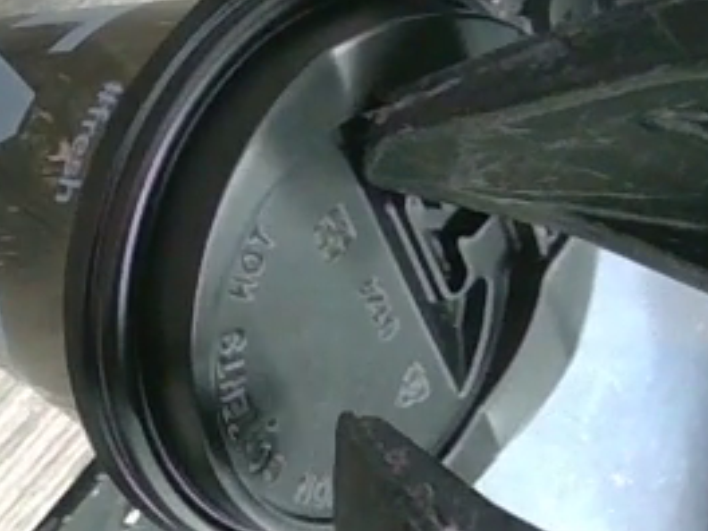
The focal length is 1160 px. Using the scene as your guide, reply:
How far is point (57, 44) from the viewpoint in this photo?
0.186 metres

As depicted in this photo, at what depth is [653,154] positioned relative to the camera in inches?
5.71

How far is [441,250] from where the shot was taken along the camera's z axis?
17.3 cm

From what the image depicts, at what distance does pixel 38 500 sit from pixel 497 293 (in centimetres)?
13.3

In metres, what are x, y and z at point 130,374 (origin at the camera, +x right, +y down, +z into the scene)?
(-0.029, 0.014, 0.146)

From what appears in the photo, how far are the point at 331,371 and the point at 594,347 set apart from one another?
1.212 ft

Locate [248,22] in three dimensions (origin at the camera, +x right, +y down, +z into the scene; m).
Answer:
(-0.014, -0.032, 0.154)

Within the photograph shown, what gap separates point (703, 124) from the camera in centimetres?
13.9

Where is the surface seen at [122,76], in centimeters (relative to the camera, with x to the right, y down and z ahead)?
(-3.4, -2.8, 16.7)

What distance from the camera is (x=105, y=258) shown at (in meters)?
0.145

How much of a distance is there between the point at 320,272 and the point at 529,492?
13.89 inches

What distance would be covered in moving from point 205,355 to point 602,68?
57 mm

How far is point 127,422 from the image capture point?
0.483 ft

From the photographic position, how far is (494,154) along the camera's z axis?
147mm

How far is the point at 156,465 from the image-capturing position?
0.151m

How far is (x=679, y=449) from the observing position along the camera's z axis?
2.107 ft
